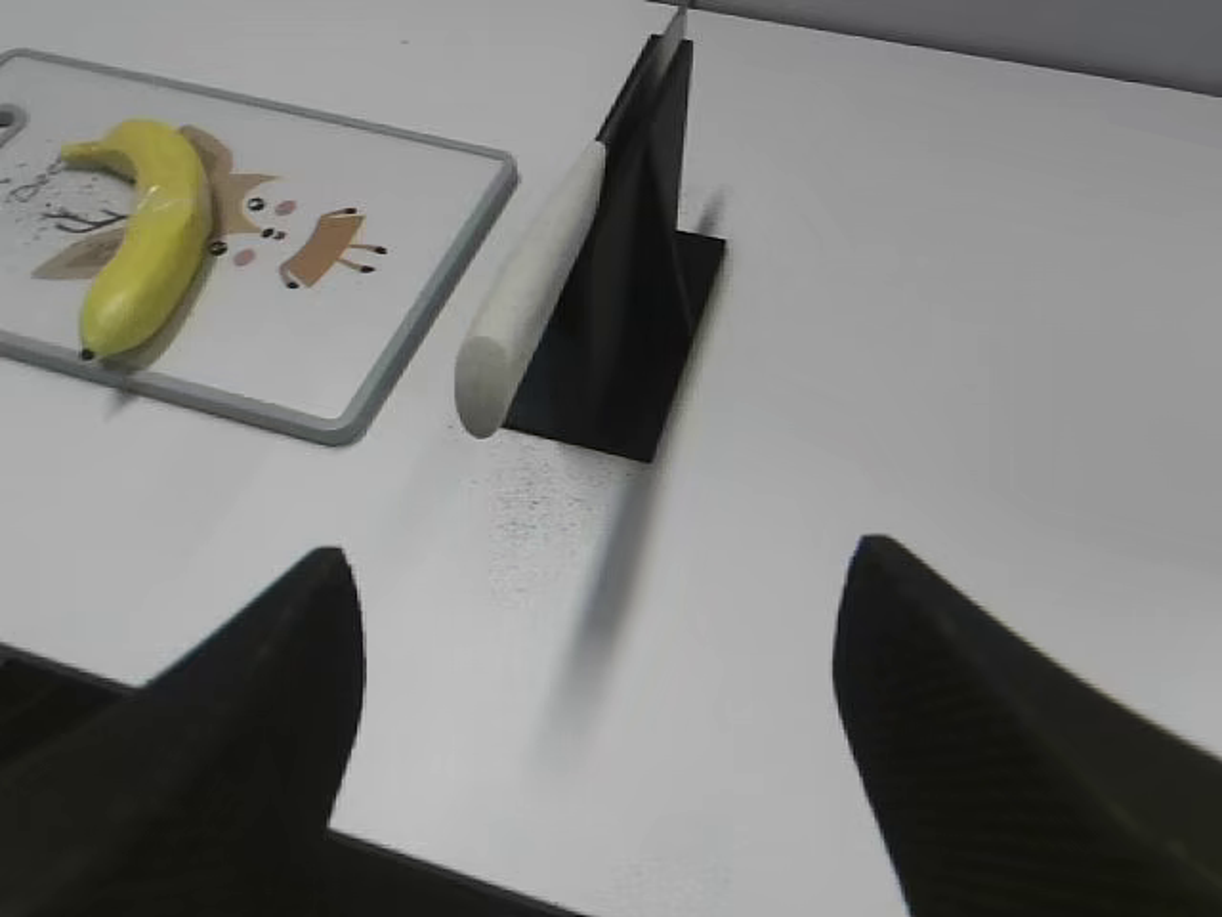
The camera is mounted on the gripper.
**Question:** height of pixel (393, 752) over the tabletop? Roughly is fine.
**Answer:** about 0 inches

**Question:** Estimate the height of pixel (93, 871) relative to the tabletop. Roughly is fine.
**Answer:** about 11 inches

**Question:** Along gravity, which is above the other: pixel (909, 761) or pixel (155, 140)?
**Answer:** pixel (909, 761)

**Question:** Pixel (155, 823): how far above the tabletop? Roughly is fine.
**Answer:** about 11 inches

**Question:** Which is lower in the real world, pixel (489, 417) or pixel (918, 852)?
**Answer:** pixel (489, 417)

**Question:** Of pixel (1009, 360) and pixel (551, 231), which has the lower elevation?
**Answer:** pixel (1009, 360)

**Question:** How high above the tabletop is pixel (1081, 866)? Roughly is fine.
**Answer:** about 11 inches

